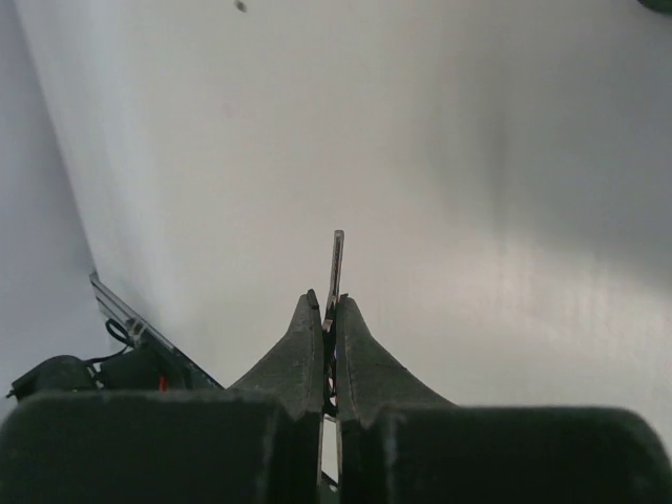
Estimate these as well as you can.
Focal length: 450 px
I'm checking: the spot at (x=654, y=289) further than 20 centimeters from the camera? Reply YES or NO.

NO

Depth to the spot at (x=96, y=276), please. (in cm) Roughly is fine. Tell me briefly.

Depth: 78 centimeters.

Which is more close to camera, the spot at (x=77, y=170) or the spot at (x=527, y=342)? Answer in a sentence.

The closer one is the spot at (x=527, y=342).

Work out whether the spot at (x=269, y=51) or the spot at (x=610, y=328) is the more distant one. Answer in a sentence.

The more distant is the spot at (x=269, y=51).

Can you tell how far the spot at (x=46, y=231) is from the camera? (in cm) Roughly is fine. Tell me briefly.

Maybe 74 centimeters.

